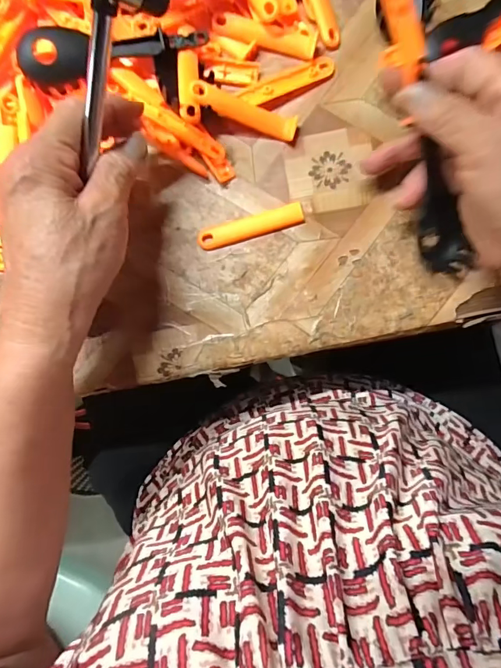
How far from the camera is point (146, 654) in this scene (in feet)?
0.572

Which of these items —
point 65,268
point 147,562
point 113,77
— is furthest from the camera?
point 113,77

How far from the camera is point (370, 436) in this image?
29.8 centimetres

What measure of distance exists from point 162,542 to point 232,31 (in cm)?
34.4

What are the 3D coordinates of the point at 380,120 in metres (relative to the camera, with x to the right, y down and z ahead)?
(0.092, -0.150, 0.296)

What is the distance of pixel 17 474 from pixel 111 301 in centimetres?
12.7

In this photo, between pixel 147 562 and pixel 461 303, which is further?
pixel 461 303

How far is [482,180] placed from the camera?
0.215 m

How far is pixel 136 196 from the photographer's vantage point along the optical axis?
30.2 centimetres

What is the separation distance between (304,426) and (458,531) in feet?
0.399

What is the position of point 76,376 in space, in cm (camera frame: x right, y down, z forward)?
(-12.4, 3.0, 29.8)

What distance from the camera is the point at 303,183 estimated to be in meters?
0.300

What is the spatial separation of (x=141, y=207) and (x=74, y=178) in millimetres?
81

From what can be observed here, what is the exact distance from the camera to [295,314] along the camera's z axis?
29.6 centimetres

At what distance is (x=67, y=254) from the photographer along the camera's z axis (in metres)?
0.210

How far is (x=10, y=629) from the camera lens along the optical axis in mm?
240

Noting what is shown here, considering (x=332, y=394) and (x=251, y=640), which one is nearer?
(x=251, y=640)

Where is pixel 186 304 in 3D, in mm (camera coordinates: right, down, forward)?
(-46, -21, 299)

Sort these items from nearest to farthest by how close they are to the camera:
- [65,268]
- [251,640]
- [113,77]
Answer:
[251,640], [65,268], [113,77]

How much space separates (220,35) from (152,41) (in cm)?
4.9

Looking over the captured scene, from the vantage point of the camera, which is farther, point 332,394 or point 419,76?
point 332,394

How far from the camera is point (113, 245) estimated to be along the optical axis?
0.225 metres

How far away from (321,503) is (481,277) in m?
0.188
